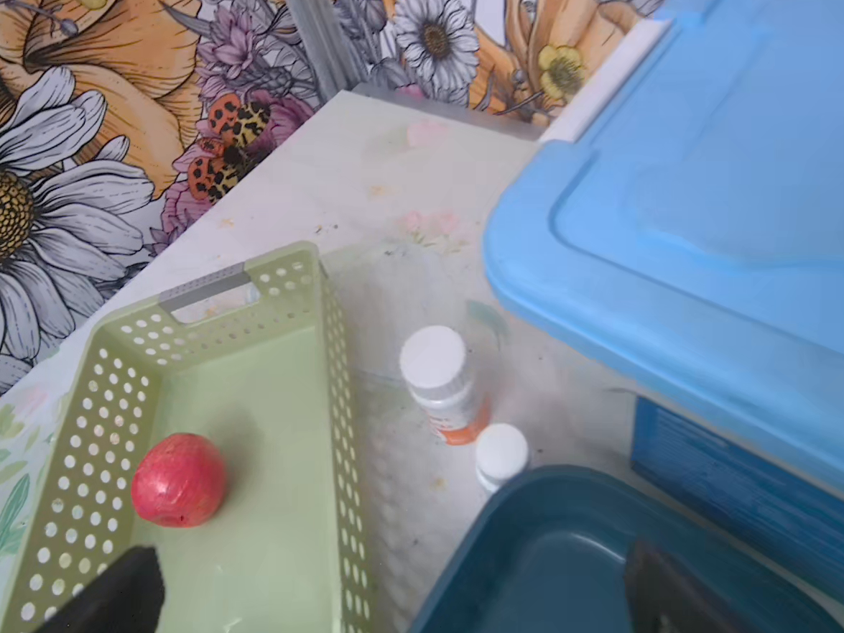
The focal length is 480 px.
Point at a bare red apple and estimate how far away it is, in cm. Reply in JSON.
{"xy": [179, 478], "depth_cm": 33.3}
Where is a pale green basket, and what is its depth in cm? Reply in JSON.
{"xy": [265, 628], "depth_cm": 30.5}
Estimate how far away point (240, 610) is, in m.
0.315
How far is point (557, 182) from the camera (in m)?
0.202
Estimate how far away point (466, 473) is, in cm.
32.5
